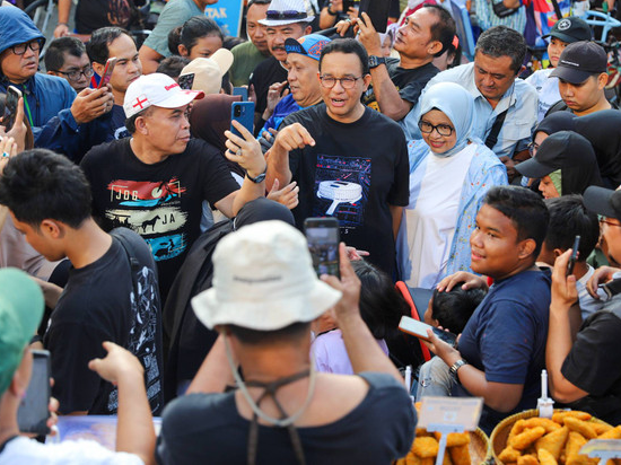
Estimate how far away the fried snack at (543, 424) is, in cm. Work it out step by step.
Edges: (526, 418), (560, 428)
True span ≈ 10.8 cm
Apparent span = √((560 − 526)² + (428 − 418)²) = 35 px
Focal length ≈ 720 px
Depth = focal length × true span ÷ apparent span = 720 × 10.8 ÷ 35 = 222.2 cm
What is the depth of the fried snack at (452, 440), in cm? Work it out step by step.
Edges: (436, 439), (470, 438)
True span ≈ 10.4 cm
Apparent span = √((470 − 436)² + (439 − 438)²) = 34 px
Depth = focal length × true span ÷ apparent span = 720 × 10.4 ÷ 34 = 220.2 cm
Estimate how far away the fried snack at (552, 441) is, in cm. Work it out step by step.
Edges: (567, 427), (554, 457)
True span ≈ 10.0 cm
Apparent span = √((567 − 554)² + (457 − 427)²) = 33 px
Depth = focal length × true span ÷ apparent span = 720 × 10.0 ÷ 33 = 218.2 cm
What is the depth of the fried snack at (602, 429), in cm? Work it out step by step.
Edges: (595, 435), (613, 428)
True span ≈ 6.1 cm
Apparent span = √((613 − 595)² + (435 − 428)²) = 19 px
Depth = focal length × true span ÷ apparent span = 720 × 6.1 ÷ 19 = 231.2 cm
